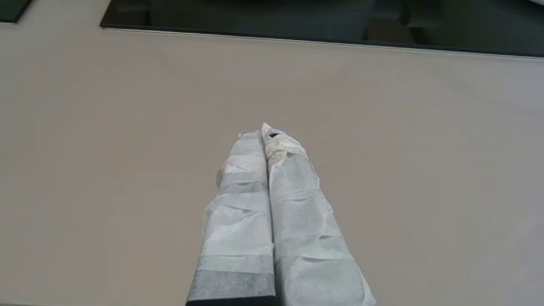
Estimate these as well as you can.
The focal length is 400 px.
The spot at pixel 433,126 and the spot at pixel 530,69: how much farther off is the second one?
Estimated 5.7 centimeters.
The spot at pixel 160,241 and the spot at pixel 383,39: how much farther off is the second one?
Estimated 15.2 centimeters.
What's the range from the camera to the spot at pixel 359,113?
About 32.8 centimeters.
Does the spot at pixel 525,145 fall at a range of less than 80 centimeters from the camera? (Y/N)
Y
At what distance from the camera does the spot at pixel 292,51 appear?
Its depth is about 36.9 centimeters.
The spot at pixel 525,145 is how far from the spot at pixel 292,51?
I'd say 20.2 centimeters.
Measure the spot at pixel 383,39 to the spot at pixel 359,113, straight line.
It's about 10.7 centimeters.
